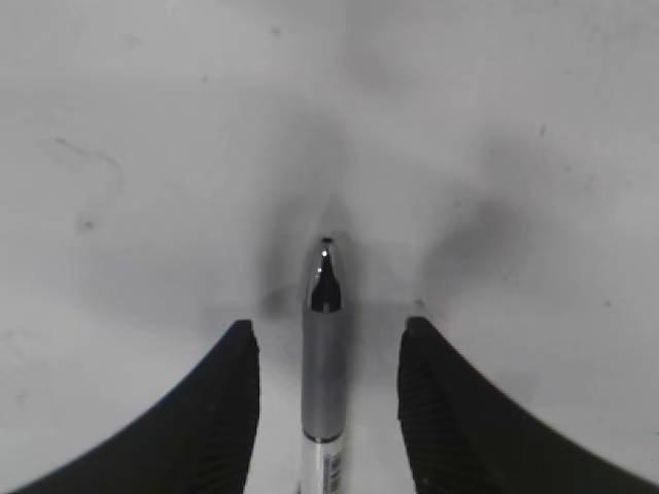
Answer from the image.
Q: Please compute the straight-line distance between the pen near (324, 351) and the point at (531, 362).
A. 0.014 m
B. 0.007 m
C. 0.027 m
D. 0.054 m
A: D
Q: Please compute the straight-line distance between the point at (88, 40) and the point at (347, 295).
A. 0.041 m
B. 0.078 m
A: B
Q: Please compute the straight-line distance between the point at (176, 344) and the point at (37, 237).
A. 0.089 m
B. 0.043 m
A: B
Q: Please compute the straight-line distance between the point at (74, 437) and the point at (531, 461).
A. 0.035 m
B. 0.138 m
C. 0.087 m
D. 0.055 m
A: B
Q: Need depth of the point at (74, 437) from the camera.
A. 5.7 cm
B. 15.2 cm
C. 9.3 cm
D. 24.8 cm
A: B
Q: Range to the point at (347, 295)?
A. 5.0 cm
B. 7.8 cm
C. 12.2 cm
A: C
